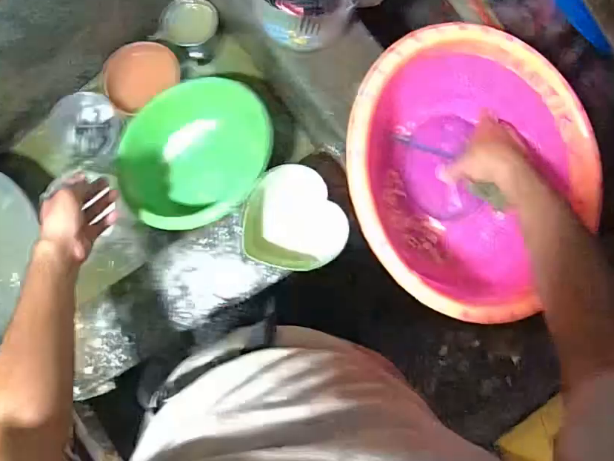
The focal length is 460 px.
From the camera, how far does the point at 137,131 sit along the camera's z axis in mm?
799

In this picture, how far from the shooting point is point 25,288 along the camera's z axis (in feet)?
1.405

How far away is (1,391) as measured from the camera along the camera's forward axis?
32.5 centimetres

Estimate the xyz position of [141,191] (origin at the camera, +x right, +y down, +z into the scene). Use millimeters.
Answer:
(-302, -74, 799)

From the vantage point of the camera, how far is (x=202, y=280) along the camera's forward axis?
2.224ft

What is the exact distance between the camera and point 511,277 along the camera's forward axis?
0.586 metres

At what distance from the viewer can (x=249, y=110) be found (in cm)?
84.4

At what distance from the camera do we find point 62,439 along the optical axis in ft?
1.127

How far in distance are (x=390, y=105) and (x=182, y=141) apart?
413 millimetres

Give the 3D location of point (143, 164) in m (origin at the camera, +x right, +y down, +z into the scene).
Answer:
(-0.300, -0.125, 0.801)

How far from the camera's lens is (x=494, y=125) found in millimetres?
540

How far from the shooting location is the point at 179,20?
758 mm

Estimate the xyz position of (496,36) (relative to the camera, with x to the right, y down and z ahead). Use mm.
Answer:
(232, -223, 467)

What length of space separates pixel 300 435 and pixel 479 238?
0.440 meters

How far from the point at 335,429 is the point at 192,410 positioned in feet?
0.387
